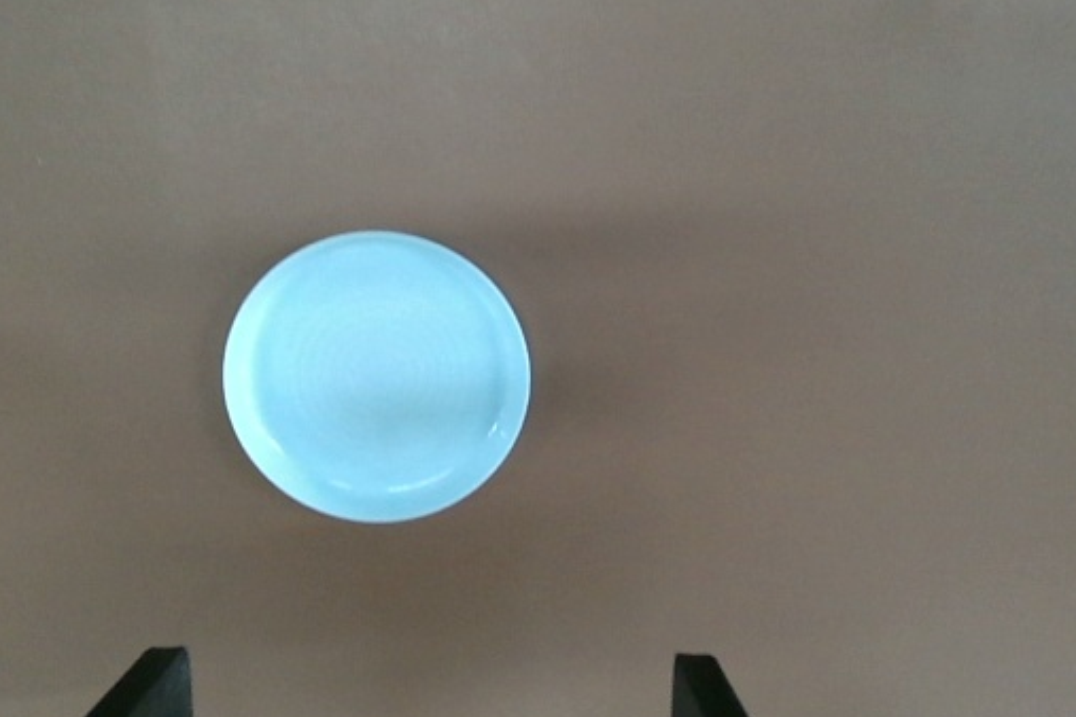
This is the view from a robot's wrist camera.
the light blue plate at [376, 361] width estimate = 18.6 cm
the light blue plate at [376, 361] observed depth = 51.1 cm
